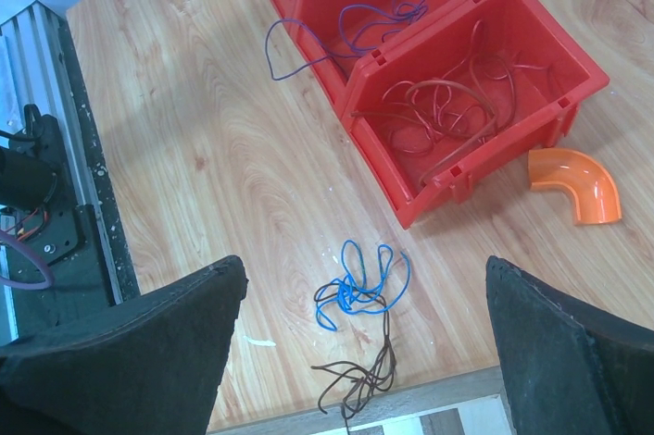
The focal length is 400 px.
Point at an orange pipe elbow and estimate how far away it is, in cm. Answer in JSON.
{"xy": [564, 170], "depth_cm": 32.8}
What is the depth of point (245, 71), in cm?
45.8
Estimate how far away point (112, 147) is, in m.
0.483
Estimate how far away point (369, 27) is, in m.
0.422
